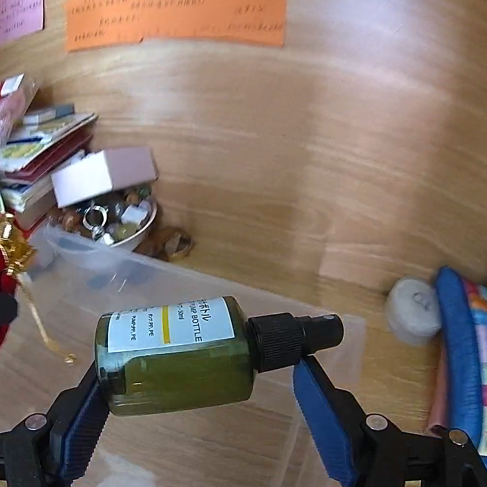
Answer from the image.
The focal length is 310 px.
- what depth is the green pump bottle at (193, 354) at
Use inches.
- 3.7 inches.
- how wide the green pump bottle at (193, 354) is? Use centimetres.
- 3.7 centimetres.
